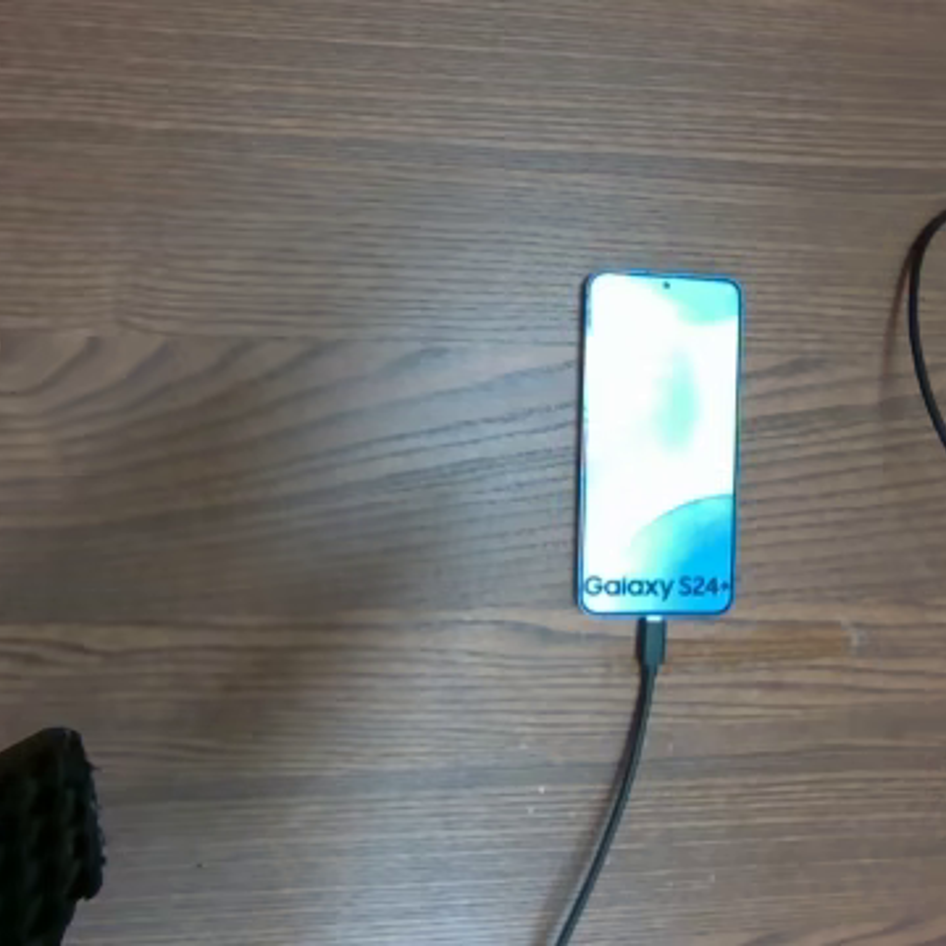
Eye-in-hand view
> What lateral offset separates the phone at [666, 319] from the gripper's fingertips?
About 7.3 centimetres right, I think.
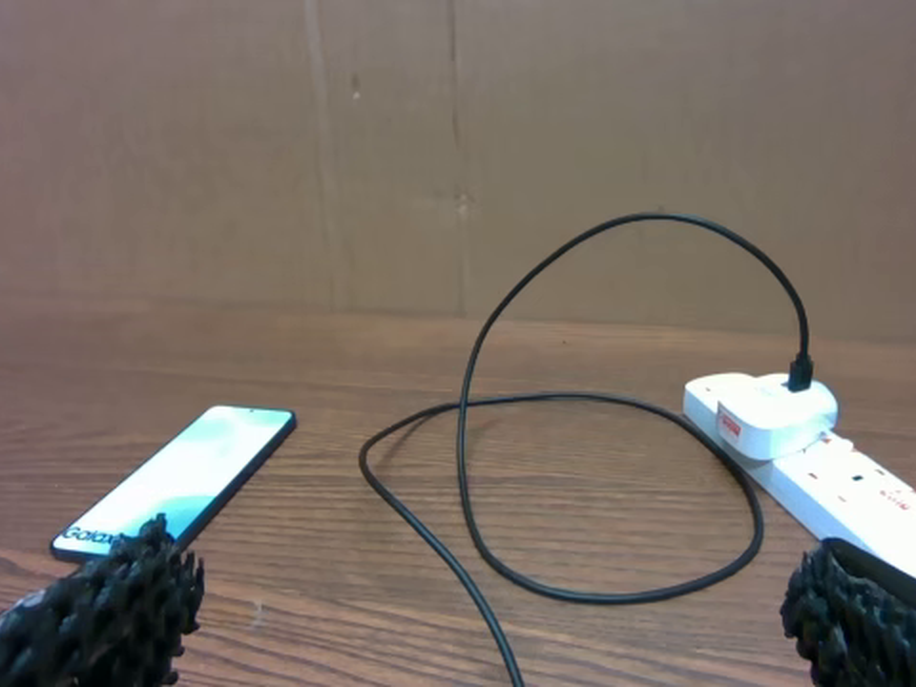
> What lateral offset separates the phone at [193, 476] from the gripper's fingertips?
About 20.8 centimetres left, I think.
